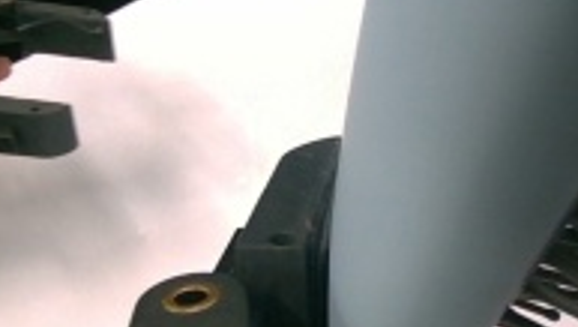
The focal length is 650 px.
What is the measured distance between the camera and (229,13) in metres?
0.47

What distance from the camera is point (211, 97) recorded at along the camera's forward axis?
1.339ft

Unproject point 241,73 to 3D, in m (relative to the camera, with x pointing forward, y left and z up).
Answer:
(0.416, 0.028, 0.055)

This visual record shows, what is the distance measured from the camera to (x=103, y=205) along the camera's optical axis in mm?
368

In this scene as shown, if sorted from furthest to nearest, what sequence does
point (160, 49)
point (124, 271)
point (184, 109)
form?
point (160, 49), point (184, 109), point (124, 271)

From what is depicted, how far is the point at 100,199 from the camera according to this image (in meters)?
0.37

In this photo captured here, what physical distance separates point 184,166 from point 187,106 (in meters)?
0.05

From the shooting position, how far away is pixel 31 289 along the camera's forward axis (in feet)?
1.11

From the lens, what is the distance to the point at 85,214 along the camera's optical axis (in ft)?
1.21

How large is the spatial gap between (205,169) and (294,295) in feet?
0.94

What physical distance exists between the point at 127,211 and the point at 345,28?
0.17m

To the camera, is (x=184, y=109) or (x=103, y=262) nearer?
(x=103, y=262)

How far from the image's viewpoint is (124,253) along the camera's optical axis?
33.6 cm

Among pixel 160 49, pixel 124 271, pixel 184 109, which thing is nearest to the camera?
pixel 124 271

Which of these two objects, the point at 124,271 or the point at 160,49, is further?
the point at 160,49

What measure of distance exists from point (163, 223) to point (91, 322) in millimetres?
58

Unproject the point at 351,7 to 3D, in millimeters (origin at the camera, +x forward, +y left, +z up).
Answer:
(433, -42, 103)

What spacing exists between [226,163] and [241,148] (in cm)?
1.2

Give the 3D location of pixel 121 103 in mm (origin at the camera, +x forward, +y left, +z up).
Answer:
(431, 101, 37)

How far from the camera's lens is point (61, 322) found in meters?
0.32

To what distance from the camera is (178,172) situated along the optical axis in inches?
14.46

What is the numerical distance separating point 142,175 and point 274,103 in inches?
3.23
